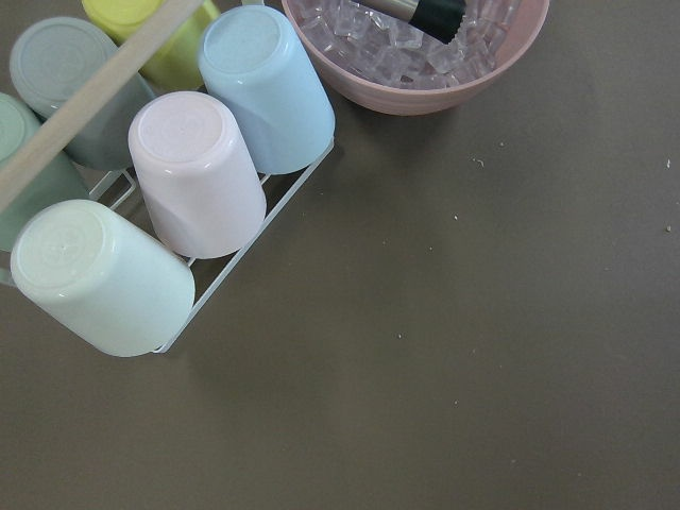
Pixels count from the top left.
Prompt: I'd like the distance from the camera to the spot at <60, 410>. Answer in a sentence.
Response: The spot at <60, 410> is at a depth of 14.9 inches.

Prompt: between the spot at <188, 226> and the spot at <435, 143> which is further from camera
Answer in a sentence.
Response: Between the spot at <435, 143> and the spot at <188, 226>, the one that lies farther from the camera is the spot at <435, 143>.

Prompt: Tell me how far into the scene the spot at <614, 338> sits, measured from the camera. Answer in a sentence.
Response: The range from the camera to the spot at <614, 338> is 15.6 inches.

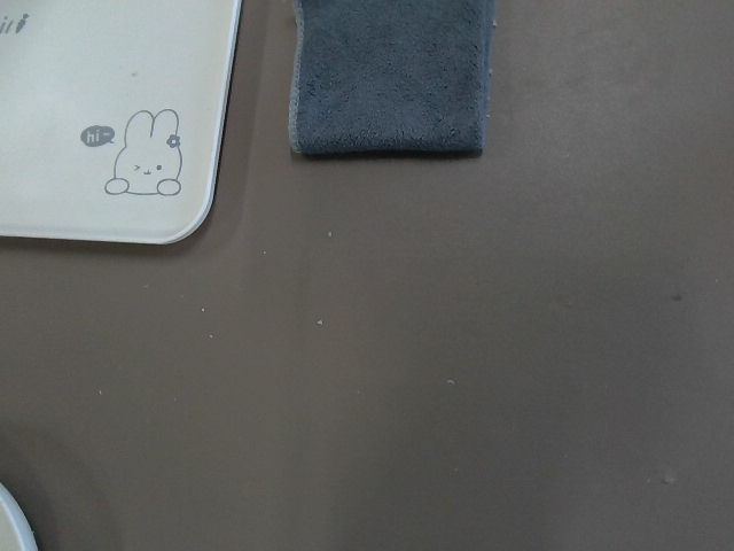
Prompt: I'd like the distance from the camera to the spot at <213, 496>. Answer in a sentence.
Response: The spot at <213, 496> is at a depth of 12.8 inches.

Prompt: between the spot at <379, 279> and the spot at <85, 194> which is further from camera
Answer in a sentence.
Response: Between the spot at <85, 194> and the spot at <379, 279>, the one that lies farther from the camera is the spot at <85, 194>.

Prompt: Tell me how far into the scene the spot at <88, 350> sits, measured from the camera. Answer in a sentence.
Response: The range from the camera to the spot at <88, 350> is 14.2 inches.

